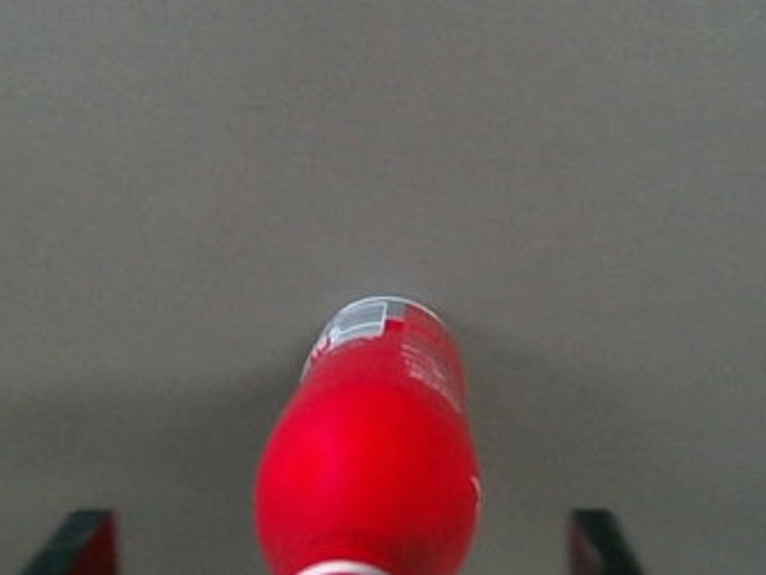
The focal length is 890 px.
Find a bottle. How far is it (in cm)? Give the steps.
Pixel: (369, 477)
Endpoints: (258, 535), (467, 544)
Span in the image = sqrt((467 - 258)**2 + (544 - 535)**2) = 209 px
Physical span ~ 4.1 cm
Depth = focal length * physical span / span in the image = 890 * 4.1 / 209 = 17.5 cm
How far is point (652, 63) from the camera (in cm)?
29.2
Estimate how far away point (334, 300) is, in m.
0.301
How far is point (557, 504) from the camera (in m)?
0.308
